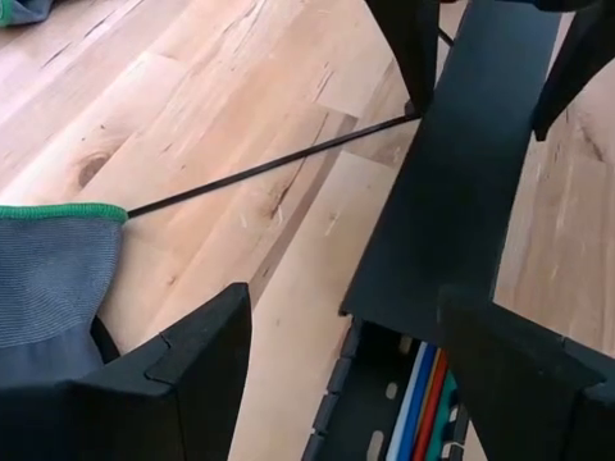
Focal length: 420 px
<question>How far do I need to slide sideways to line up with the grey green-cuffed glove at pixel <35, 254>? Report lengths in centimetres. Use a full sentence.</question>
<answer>Measured left/right from the fingertips, the grey green-cuffed glove at pixel <35, 254> sits 14.8 centimetres left.</answer>
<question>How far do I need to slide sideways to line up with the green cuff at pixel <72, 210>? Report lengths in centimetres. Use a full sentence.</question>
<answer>Measured left/right from the fingertips, the green cuff at pixel <72, 210> sits 13.4 centimetres left.</answer>
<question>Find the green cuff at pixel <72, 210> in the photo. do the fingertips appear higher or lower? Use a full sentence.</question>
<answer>The fingertips are lower in the photo.</answer>
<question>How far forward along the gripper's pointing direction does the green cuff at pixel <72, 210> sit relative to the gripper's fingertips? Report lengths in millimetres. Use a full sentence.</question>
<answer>The gripper's remaining advance to be level with the green cuff at pixel <72, 210> is 106 millimetres.</answer>
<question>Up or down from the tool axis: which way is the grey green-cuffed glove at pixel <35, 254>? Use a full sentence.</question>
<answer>In the end effector's frame, the vertical direction toward the grey green-cuffed glove at pixel <35, 254> is down.</answer>
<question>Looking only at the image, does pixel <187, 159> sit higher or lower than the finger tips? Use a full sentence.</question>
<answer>In the image, pixel <187, 159> appears higher than the finger tips.</answer>
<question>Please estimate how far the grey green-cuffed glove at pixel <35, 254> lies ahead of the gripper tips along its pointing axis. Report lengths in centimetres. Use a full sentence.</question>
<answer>Ignoring sideways offset, the grey green-cuffed glove at pixel <35, 254> is ahead of the fingertips along the gripper's pointing direction by 9.0 centimetres.</answer>
